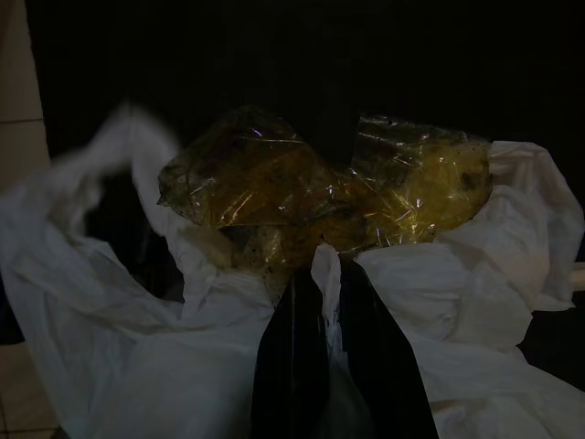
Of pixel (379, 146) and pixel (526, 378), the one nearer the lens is pixel (526, 378).
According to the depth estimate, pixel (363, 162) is 5.0 inches from the camera.
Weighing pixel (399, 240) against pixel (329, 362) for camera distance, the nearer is pixel (329, 362).
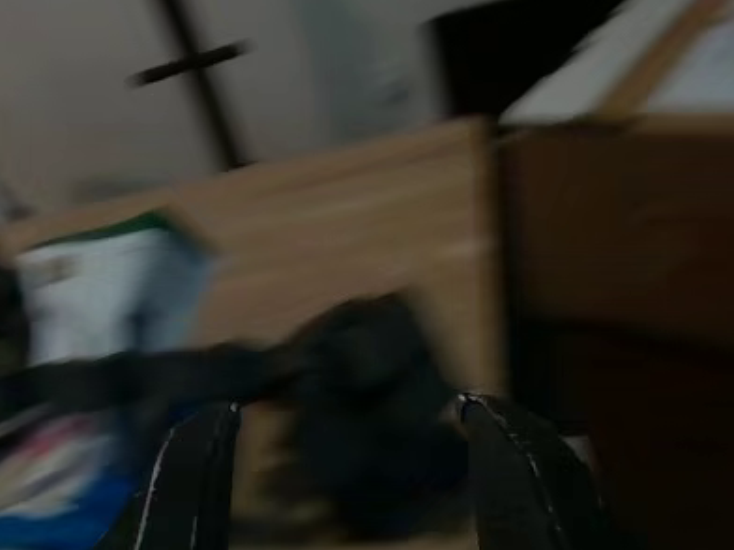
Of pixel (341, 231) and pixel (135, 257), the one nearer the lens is pixel (135, 257).
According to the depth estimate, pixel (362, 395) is 11.0 inches from the camera.
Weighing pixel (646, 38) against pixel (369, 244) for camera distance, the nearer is pixel (646, 38).
